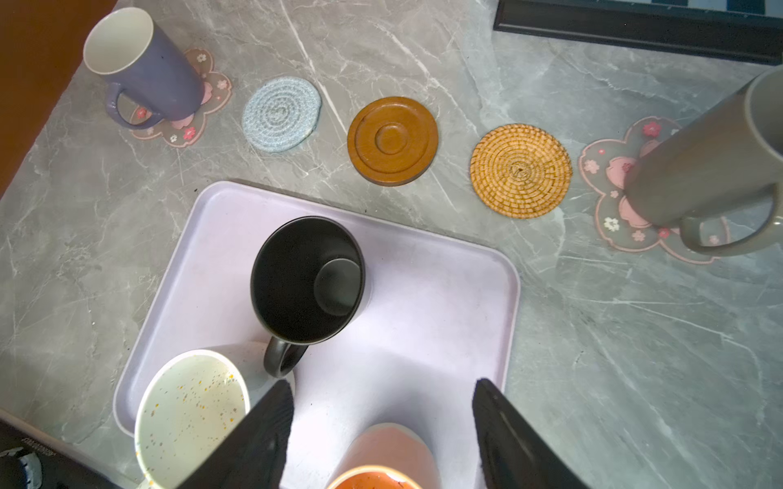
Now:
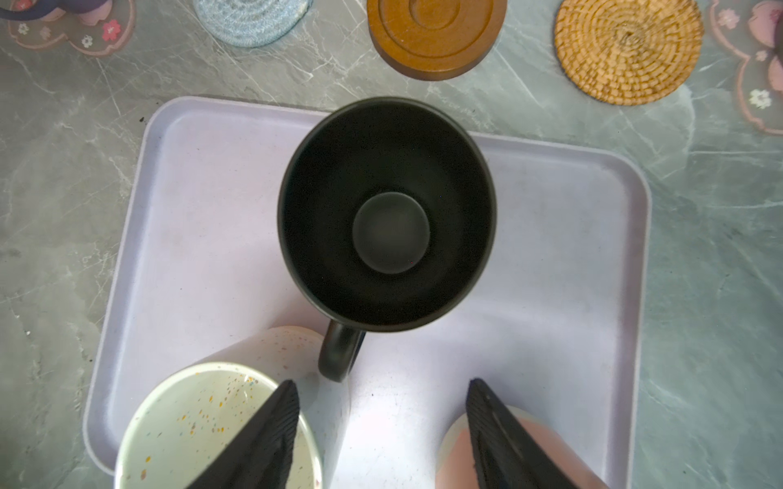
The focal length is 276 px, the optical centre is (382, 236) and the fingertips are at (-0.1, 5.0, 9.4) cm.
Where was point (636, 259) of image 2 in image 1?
[508, 330]
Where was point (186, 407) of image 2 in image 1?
[184, 381]
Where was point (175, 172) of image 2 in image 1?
[209, 227]
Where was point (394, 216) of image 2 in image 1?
[343, 276]
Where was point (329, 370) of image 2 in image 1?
[270, 369]
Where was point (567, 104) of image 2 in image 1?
[474, 212]
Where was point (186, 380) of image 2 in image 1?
[188, 359]
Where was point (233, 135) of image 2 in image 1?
[250, 207]
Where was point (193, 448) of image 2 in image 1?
[183, 410]
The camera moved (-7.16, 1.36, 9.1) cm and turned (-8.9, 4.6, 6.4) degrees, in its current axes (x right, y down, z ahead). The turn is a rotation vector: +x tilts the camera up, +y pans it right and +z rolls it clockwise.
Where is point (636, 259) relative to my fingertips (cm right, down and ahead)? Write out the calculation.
In image 1: (508, 330)
Lens distortion: small
With the camera's turn undone = (508, 330) rotated by (8.9, -4.6, -6.4) degrees = (485, 270)
Shift in x = 485 - 636 = -151 px
Pixels from centre = 485 - 382 = 103 px
Depth = (focal length × move right - pixels from centre × move ahead) / shift = (276 × (-7.16) - 103 × 9.1) / (-151) = (-1976.16 - 937.3) / (-151) = -2913.46 / (-151) = 19.3 cm
Right of the camera ≈ 17.9 cm
Down from the camera ≈ 1.5 cm
Offset = (right, down, depth) - fingertips = (17.9, 1.5, 19.3) - (-0.1, 5.0, 9.4) = (18.0, -3.5, 9.9) cm
Between the fingers? no
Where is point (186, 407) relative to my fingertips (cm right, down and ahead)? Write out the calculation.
In image 1: (184, 381)
Lens distortion: small
With the camera's turn undone = (184, 381) rotated by (8.9, -4.6, -6.4) degrees = (180, 358)
Shift in y = 358 - 407 = -49 px
Pixels from centre = 358 - 236 = 122 px
Depth = (focal length × move down - pixels from centre × move ahead) / shift = (276 × 1.36 - 122 × 9.1) / (-49) = (375.36 - 1110.2) / (-49) = -734.84 / (-49) = 15.0 cm
Right of the camera ≈ -10.7 cm
Down from the camera ≈ 8.7 cm
Offset = (right, down, depth) - fingertips = (-10.7, 8.7, 15.0) - (-0.1, 5.0, 9.4) = (-10.6, 3.7, 5.6) cm
Between the fingers? no
